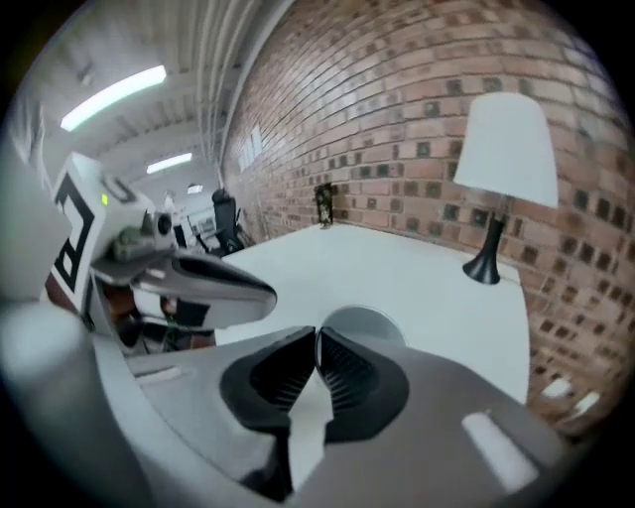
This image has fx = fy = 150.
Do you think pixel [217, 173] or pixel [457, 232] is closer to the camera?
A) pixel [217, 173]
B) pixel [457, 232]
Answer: B
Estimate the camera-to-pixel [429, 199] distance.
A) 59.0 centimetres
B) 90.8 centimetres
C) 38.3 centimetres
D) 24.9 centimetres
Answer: C
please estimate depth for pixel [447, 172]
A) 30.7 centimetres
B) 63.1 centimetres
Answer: A
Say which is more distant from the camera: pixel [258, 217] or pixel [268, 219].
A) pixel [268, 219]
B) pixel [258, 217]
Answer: B
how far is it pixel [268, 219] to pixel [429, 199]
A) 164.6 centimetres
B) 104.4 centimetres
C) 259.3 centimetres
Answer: A
